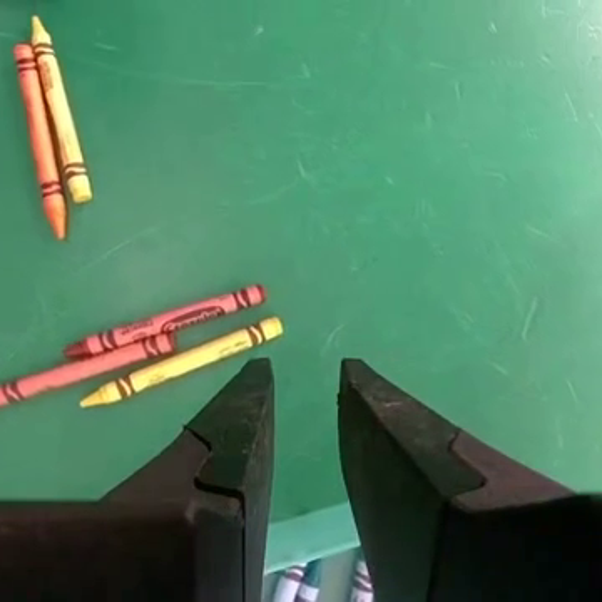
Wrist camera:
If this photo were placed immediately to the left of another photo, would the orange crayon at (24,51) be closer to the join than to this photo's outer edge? no
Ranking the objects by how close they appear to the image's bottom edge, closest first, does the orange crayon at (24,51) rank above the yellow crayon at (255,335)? no
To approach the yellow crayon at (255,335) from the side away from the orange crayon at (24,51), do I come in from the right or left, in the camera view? right
